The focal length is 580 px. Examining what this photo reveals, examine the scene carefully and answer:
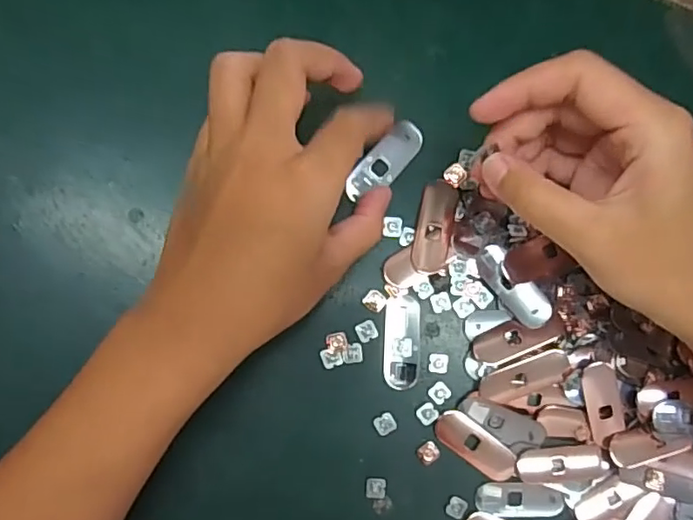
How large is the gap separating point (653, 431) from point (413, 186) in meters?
0.184

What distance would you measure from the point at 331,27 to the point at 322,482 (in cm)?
23.4

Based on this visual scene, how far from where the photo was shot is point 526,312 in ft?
0.974

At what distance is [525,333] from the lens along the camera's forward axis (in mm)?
301

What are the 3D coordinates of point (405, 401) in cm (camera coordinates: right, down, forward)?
(3.1, 7.4, 29.5)

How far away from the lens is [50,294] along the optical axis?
0.319 metres

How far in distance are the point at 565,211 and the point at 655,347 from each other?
12.2 cm

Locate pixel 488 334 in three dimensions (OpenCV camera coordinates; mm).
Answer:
(76, 40, 303)

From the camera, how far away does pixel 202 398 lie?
0.253 m

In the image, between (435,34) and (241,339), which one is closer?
(241,339)

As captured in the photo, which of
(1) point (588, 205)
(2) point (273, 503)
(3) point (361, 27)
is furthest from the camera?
(3) point (361, 27)

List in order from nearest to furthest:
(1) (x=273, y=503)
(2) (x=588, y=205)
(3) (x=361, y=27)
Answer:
(2) (x=588, y=205) < (1) (x=273, y=503) < (3) (x=361, y=27)

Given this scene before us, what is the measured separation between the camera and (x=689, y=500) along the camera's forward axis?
0.935 feet

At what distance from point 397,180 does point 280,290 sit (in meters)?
0.095

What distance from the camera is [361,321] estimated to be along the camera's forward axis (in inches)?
11.77

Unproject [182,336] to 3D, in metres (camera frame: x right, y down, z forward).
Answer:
(-0.066, 0.033, 0.243)

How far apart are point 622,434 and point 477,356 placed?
0.297 feet

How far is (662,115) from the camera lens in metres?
0.214

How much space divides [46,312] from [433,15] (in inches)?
10.00

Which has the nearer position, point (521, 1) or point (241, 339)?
point (241, 339)

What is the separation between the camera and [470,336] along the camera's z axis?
0.991ft

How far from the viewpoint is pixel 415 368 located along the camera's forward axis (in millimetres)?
297

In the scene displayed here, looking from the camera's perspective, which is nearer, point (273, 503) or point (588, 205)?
point (588, 205)
